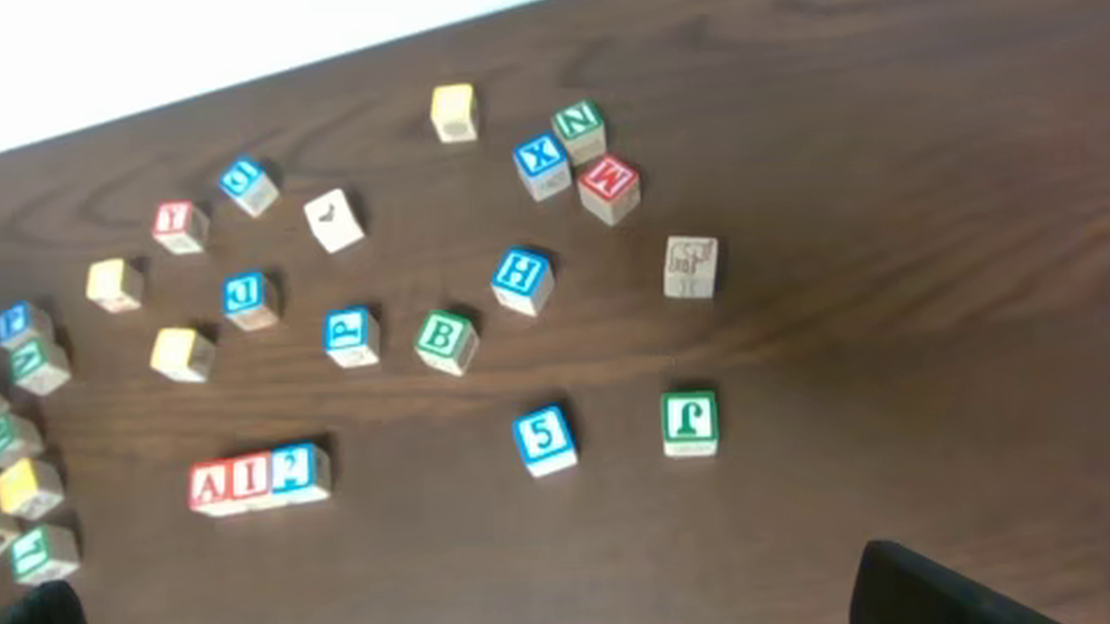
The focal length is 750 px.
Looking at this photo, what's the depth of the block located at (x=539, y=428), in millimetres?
Approximately 453 millimetres.
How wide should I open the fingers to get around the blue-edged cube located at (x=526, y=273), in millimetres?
Something like 37 millimetres.
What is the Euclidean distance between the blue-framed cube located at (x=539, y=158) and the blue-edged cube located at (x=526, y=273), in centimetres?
My estimate is 9.2 centimetres.
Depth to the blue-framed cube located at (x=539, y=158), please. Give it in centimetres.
It's 52.9 centimetres away.
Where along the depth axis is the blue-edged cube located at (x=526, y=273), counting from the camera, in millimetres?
The depth is 496 millimetres.
